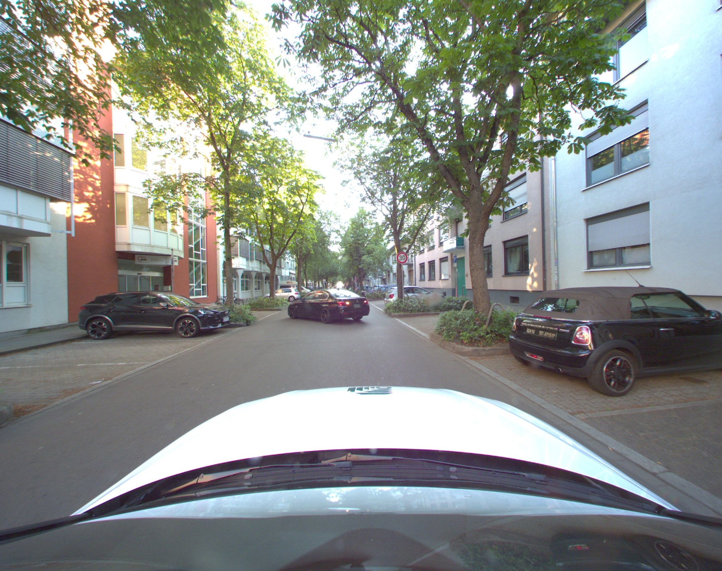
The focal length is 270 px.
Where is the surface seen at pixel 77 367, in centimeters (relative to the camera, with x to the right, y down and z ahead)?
(-608, 173, 570)

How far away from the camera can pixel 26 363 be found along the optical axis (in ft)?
19.7

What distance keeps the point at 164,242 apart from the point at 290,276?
140ft

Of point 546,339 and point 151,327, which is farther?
point 151,327

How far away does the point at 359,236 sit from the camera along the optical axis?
37.9 metres

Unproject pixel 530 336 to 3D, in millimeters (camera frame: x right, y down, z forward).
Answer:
(2745, 870, 4517)

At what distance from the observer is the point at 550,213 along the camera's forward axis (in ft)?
38.2

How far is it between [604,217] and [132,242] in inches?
798

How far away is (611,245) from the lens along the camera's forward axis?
362 inches

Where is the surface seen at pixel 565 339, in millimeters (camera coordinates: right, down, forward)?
(2871, 785, 3881)

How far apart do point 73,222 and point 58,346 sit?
6.27 m

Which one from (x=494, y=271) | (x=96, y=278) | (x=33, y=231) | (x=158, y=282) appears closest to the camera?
(x=33, y=231)

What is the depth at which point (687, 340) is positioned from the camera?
3906mm

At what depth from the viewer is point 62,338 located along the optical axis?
844 centimetres

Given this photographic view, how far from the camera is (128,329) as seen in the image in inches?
345

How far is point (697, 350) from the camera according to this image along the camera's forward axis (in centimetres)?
382

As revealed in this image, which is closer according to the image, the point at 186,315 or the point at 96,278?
the point at 186,315

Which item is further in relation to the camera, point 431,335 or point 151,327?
point 151,327

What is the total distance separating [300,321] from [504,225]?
1196 centimetres

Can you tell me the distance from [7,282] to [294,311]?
10406 mm

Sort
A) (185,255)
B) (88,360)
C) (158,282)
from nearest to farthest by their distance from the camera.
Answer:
(88,360), (158,282), (185,255)

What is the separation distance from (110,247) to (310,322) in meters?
10.3

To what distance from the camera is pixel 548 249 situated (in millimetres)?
11861
